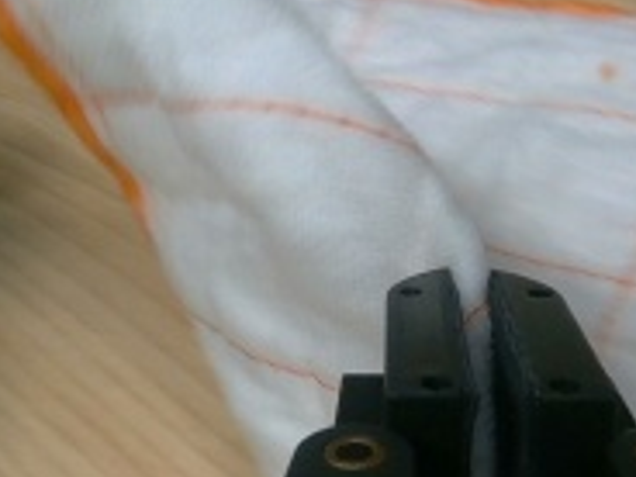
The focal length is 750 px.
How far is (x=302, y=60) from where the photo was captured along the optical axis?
6.13 inches

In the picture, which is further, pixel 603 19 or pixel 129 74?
pixel 603 19

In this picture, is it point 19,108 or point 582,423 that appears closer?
point 582,423

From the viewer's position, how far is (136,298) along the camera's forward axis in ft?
0.618

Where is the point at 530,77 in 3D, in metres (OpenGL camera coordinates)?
(0.056, 0.042, -0.198)

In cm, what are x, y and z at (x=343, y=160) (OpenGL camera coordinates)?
(0.5, 1.4, -13.8)

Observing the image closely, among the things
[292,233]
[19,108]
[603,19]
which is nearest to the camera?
[292,233]

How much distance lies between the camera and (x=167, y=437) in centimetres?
16.3

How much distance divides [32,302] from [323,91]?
98mm

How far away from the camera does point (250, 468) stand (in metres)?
0.153

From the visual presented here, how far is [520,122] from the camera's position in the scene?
19.0cm

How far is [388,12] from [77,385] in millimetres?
137

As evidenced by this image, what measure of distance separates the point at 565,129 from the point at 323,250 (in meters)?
0.089

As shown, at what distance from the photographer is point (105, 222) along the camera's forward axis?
20.7 cm

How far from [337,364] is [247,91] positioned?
57 mm

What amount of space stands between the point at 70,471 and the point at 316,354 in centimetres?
7.2

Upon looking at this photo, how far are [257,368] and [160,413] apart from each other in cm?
3.9

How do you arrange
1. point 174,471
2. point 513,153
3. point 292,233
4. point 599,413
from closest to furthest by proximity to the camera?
point 599,413 < point 292,233 < point 174,471 < point 513,153

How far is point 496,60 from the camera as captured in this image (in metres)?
0.205

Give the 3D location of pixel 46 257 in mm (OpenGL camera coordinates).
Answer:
(-70, -5, -205)

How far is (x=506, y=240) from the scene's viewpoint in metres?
0.169

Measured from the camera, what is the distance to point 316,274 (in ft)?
0.417

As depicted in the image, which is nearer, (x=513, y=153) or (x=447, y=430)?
(x=447, y=430)
